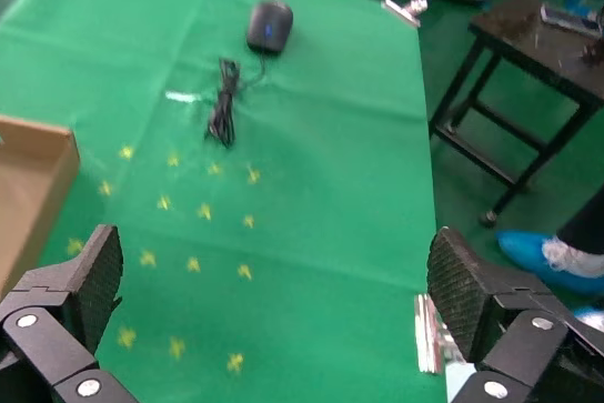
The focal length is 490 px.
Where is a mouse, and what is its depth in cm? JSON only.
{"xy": [273, 17], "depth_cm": 65.4}
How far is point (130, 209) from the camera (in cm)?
48.2
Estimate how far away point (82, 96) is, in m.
0.571
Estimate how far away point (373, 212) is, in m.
0.511
